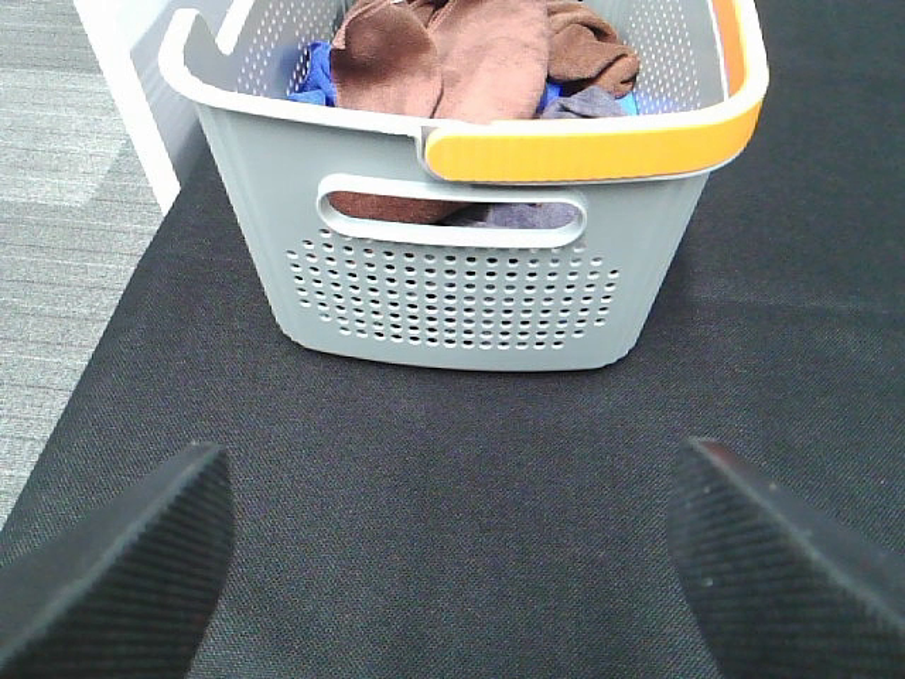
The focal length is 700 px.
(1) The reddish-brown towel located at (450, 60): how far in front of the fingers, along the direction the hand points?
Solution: Around 42 centimeters to go.
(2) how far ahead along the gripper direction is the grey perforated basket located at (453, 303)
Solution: I'd say 25 centimeters.
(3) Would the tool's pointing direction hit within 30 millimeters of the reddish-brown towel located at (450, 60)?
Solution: nope
